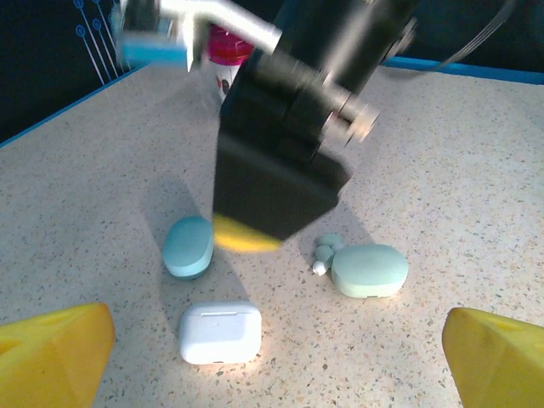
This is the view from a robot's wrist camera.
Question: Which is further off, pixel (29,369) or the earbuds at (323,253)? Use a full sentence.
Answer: Between pixel (29,369) and the earbuds at (323,253), the greater distance from the camera belongs to the earbuds at (323,253).

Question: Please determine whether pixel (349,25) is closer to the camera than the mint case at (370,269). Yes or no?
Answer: yes

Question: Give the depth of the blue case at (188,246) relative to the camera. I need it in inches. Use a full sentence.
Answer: The blue case at (188,246) lies at roughly 11.1 inches from the camera.

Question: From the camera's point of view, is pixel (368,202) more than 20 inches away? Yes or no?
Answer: no

